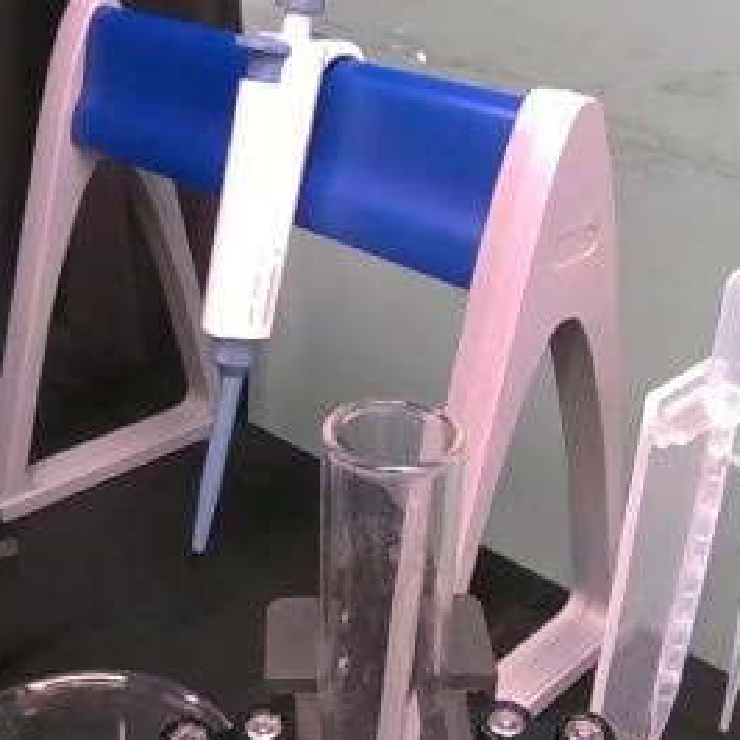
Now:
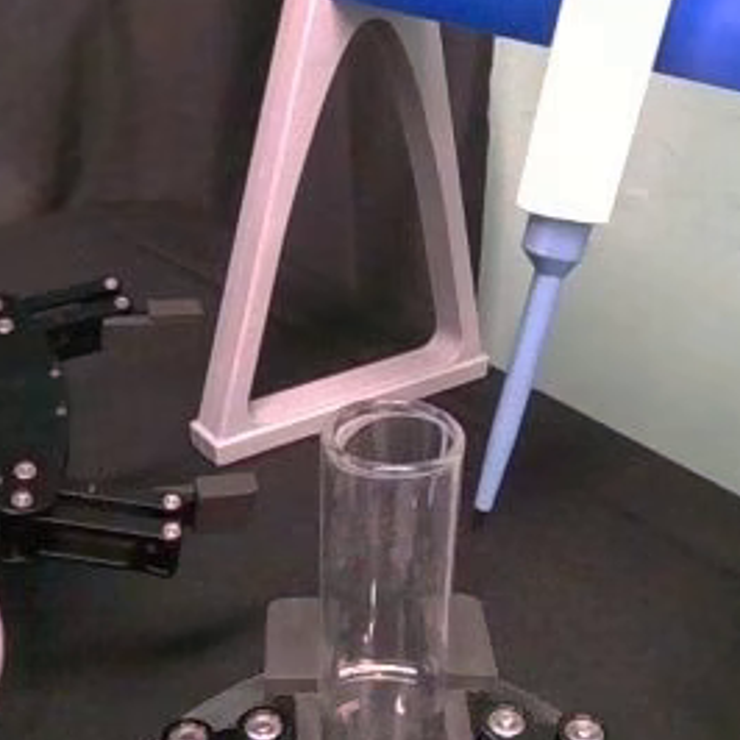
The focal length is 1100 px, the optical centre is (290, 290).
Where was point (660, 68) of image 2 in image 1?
[300, 224]
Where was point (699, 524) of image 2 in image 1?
hidden
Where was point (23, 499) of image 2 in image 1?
out of view
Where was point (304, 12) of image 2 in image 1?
[52, 153]
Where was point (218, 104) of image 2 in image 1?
[1, 185]
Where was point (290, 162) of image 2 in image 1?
[49, 272]
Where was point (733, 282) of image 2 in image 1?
[453, 320]
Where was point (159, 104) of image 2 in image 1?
out of view
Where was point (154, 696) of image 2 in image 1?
out of view
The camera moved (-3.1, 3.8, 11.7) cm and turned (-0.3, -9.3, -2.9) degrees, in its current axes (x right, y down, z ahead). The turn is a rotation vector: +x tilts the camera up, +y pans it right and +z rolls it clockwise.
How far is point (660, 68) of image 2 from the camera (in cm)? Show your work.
In image 1: (300, 224)
Lens distortion: small
Without the rotation = (300, 224) rotated by (0.3, 9.3, 2.9) degrees = (484, 222)
Disparity in x = 484 - 660 = -176 px
Pixels from centre = 484 - 290 = 194 px
Depth = (focal length × move right - pixels from centre × move ahead) / disparity = (1100 × (-3.1) - 194 × 11.7) / (-176) = (-3410 - 2269.8) / (-176) = -5679.8 / (-176) = 32.3 cm
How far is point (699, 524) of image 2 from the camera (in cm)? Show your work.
In image 1: hidden, so can't triangulate
Estimated depth ≈ 46.6 cm
